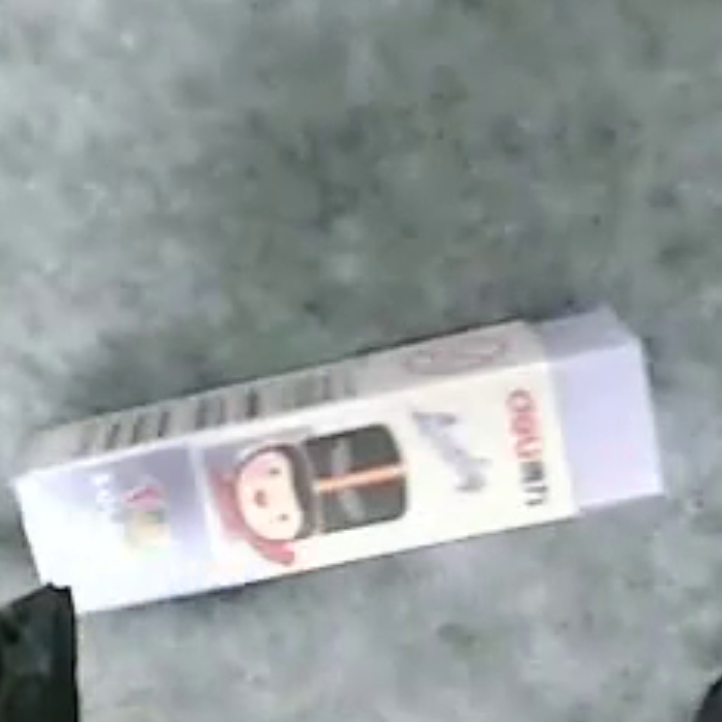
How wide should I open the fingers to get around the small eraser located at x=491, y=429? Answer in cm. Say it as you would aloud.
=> Two centimetres
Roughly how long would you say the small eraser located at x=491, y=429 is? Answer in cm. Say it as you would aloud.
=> Six centimetres
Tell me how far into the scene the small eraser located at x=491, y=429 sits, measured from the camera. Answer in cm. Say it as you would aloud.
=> Fourteen centimetres
